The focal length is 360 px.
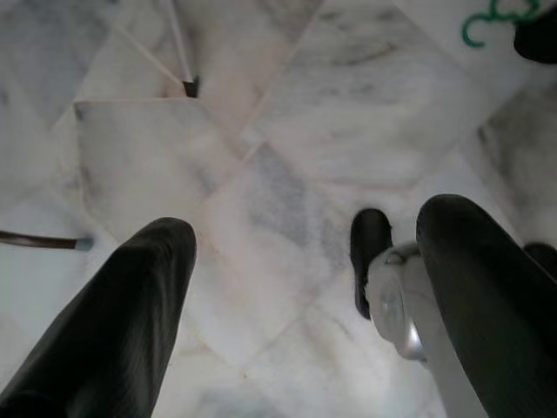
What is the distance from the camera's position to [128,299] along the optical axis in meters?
0.064

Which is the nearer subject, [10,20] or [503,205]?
[503,205]

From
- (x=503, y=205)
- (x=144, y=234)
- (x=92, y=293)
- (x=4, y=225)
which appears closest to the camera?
(x=92, y=293)

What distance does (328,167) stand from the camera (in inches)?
24.67

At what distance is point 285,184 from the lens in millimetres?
637

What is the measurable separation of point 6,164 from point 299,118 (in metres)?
0.608

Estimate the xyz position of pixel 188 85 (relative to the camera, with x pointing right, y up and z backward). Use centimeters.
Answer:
(-16.5, 21.8, -62.2)

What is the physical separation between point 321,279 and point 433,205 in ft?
1.823

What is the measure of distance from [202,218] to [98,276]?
60.2 centimetres

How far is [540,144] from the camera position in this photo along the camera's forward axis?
0.582 metres

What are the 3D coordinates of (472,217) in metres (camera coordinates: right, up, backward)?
(0.046, -0.002, -0.084)

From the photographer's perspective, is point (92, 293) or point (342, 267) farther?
point (342, 267)

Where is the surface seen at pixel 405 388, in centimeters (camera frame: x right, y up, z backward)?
(22.4, -32.5, -63.3)

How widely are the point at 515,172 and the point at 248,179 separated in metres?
0.459

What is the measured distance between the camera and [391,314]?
11.87 inches

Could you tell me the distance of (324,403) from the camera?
652mm

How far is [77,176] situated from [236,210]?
327 millimetres

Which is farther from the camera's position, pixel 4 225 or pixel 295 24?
pixel 4 225

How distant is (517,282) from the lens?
0.210 ft

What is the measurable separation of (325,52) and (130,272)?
0.627 meters

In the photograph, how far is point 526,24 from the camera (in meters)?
0.572

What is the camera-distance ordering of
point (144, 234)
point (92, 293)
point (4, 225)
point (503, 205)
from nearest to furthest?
point (92, 293) < point (144, 234) < point (503, 205) < point (4, 225)

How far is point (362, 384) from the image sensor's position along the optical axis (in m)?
0.641
